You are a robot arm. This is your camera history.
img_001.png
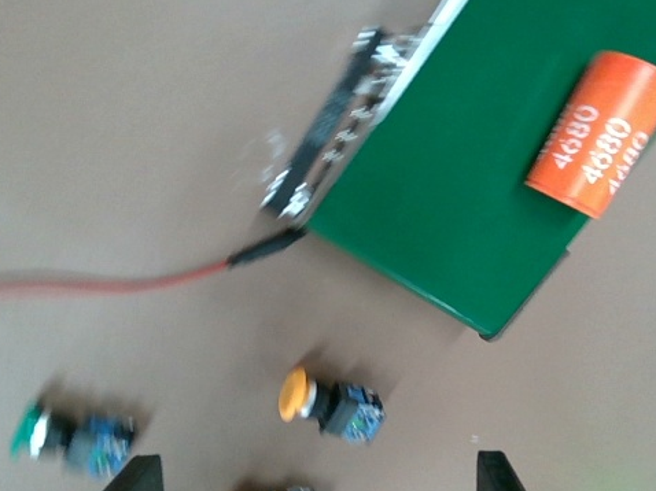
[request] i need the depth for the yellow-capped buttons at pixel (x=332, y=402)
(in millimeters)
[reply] The camera is 412 mm from the yellow-capped buttons at pixel (x=332, y=402).
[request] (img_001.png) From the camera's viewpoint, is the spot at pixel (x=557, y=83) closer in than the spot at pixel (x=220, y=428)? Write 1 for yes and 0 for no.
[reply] 1
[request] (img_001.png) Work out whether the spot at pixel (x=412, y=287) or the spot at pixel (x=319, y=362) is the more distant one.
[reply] Looks like the spot at pixel (x=319, y=362).
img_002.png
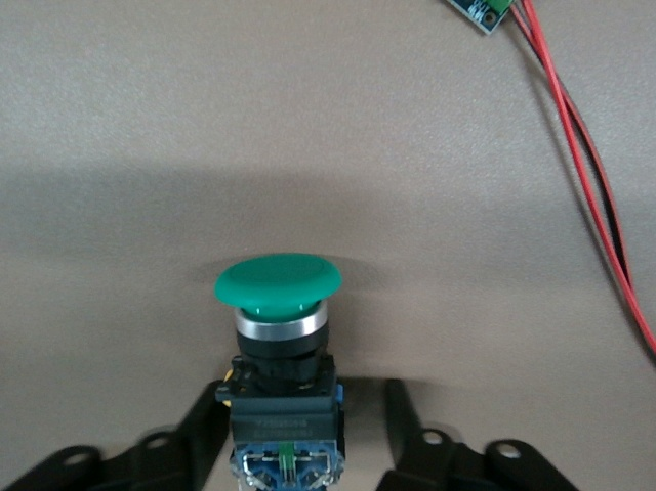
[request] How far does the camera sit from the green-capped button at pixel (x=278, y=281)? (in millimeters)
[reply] 119 mm.
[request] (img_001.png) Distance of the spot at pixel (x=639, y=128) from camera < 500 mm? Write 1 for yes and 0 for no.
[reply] 1
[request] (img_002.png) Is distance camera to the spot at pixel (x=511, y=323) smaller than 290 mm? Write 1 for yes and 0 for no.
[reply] 1
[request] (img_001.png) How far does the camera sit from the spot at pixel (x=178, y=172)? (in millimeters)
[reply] Approximately 364 mm.
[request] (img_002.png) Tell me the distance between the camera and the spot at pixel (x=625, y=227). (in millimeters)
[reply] About 137 mm.
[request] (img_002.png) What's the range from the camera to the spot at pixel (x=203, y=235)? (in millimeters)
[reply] It's about 140 mm away.
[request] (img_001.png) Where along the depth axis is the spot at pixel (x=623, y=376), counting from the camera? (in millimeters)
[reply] It's roughly 457 mm from the lens.
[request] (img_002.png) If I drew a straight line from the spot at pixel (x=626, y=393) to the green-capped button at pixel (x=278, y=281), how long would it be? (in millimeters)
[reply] 139 mm
